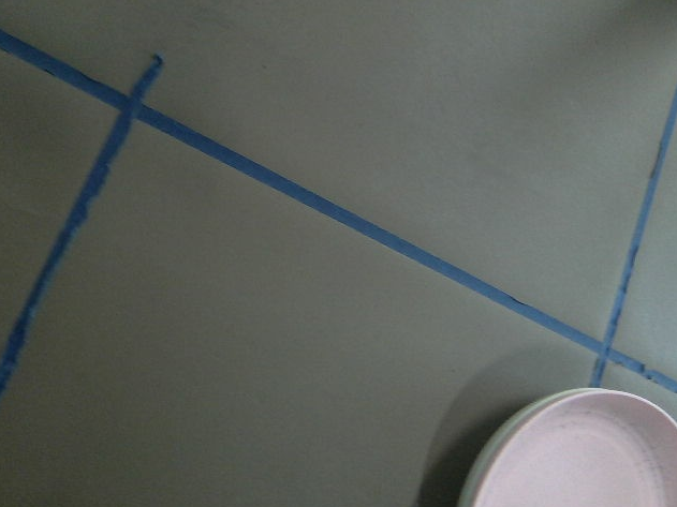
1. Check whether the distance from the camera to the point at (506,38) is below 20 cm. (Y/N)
N
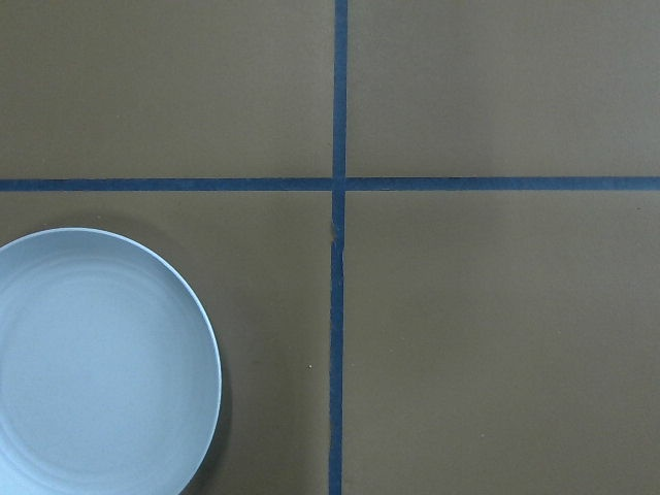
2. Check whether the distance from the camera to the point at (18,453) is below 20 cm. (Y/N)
N
